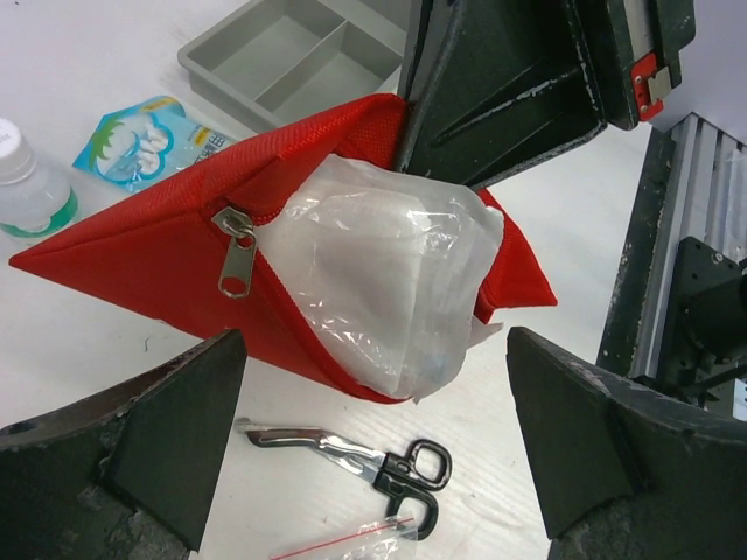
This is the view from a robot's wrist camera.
Prompt: Which side of the white bottle at pixel <37, 197>, left or right from the camera's view, is nearer to the white plastic packet at pixel <382, 256> for a hand to reach in?
(a) right
(b) left
Response: a

Prompt: If the photo were read like a map with north at the top, which of the scissors blade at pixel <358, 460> or the white plastic packet at pixel <382, 256> would be further north?
(a) the white plastic packet
(b) the scissors blade
Response: a

Prompt: If a cloth is pulled across the picture starting from the left edge, which gets covered first: the white plastic packet at pixel <382, 256> or the white bottle at pixel <37, 197>?
(a) the white plastic packet
(b) the white bottle
Response: b

Prompt: Cutting a taut straight cable from the camera to each object, which object, the white plastic packet at pixel <382, 256> or the white bottle at pixel <37, 197>, gets the longer cable?
(a) the white bottle
(b) the white plastic packet
Response: a

Prompt: Is `depth(the white plastic packet at pixel <382, 256>) - depth(the white bottle at pixel <37, 197>)` positive or negative?
(a) negative
(b) positive
Response: a

